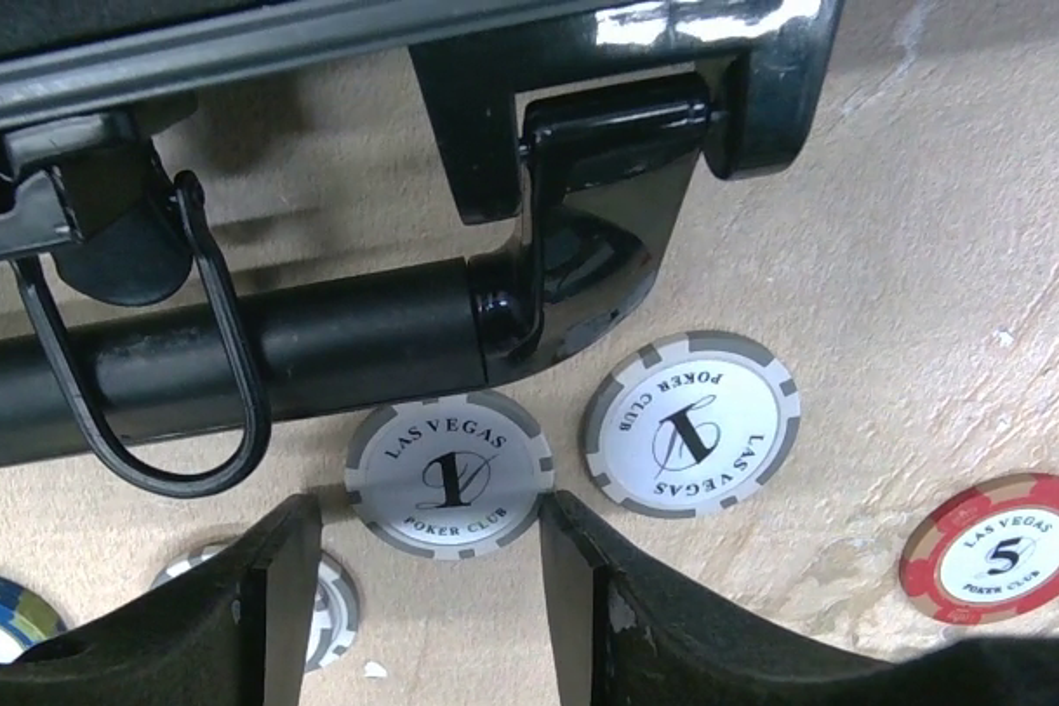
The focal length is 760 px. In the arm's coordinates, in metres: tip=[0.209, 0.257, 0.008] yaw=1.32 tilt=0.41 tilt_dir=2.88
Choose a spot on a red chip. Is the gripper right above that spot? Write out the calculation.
Red chip: at (1004, 548)
Going straight down, the gripper lands at: (428, 506)
Gap right in the image ~ 0.121 m
Gap up in the image ~ -0.012 m
Image right, in the arm's axes = (cos(yaw), sin(yaw)) = (cos(1.32), sin(1.32)) = (0.248, 0.969)
Image up, in the arm's axes = (-sin(yaw), cos(yaw)) = (-0.969, 0.248)
Move = gap right * image right + gap up * image up = 0.121 * (0.248, 0.969) + (-0.012) * (-0.969, 0.248) = (0.042, 0.114) m
Target = tip + move = (0.209, 0.257) + (0.042, 0.114) = (0.251, 0.371) m
Length of the move = sqrt(0.042**2 + 0.114**2) = 0.121 m
Lined up (within 0.02 m)? 0.121 >= 0.02, so no
